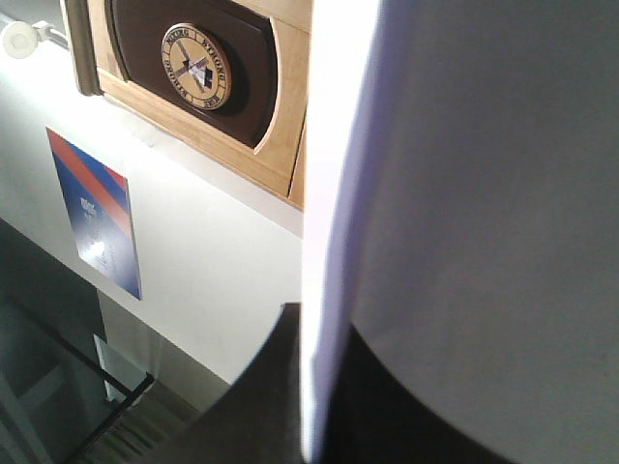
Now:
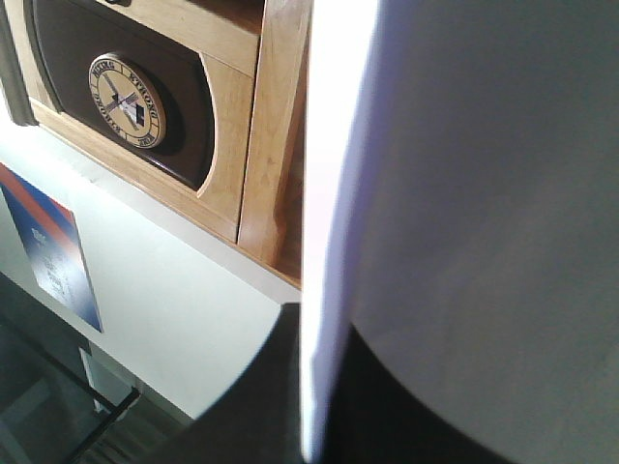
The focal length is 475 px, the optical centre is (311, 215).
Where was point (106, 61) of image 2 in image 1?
[181, 29]
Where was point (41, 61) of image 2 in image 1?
[114, 33]
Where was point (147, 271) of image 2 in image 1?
[196, 231]
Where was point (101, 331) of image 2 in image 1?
[139, 298]
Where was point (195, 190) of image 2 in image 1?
[253, 148]
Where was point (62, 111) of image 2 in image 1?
[129, 80]
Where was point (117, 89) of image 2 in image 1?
[189, 55]
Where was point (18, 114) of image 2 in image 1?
[85, 85]
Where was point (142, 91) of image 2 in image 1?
[213, 55]
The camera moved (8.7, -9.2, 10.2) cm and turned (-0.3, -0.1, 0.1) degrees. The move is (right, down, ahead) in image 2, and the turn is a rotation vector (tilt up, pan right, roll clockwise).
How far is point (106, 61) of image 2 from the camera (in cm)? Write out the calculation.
Same point in image 1: (181, 29)
Lens distortion: small
Without the rotation = (181, 29) rotated by (0.3, 0.1, -0.1) degrees = (181, 26)
Disparity in x = 181 − 106 = 75 px
Pixels from centre = 181 − 311 = -130 px
Depth = (focal length × move right − pixels from centre × move ahead) ÷ disparity = (475 × 8.7 − (-130) × 10.2) ÷ 75 = (4132.5 − (-1326)) ÷ 75 = 5458.5 ÷ 75 = 72.8 cm
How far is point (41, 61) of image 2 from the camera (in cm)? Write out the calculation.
Same point in image 1: (114, 33)
Lens distortion: small
Without the rotation = (114, 33) rotated by (0.3, 0.1, -0.1) degrees = (114, 31)
Disparity in x = 114 − 41 = 73 px
Pixels from centre = 114 − 311 = -197 px
Depth = (focal length × move right − pixels from centre × move ahead) ÷ disparity = (475 × 8.7 − (-197) × 10.2) ÷ 73 = (4132.5 − (-2009.4)) ÷ 73 = 6141.9 ÷ 73 = 84.1 cm
